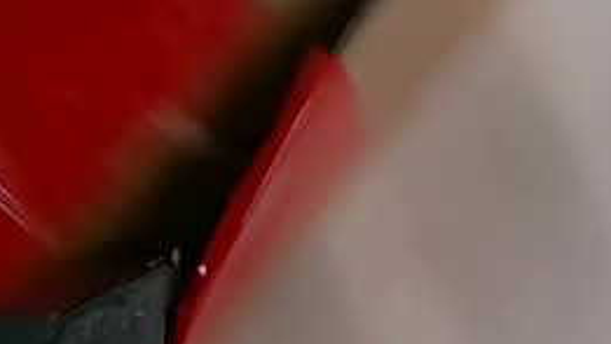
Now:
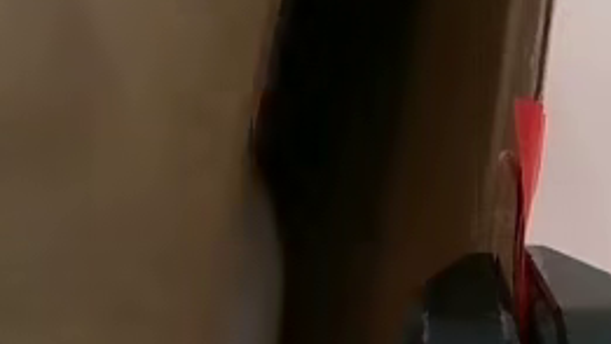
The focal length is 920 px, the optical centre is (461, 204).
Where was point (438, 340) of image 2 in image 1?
on the gripper
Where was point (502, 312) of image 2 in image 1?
on the gripper
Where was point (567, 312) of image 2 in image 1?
on the gripper
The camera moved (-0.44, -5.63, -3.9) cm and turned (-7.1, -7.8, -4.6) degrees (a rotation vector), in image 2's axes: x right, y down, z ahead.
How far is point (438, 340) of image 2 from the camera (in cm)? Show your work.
In image 1: it moves with the camera, so can't triangulate
Depth by eye ≈ 7.0 cm
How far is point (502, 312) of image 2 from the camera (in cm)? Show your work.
In image 1: it moves with the camera, so can't triangulate
Depth by eye ≈ 7.5 cm
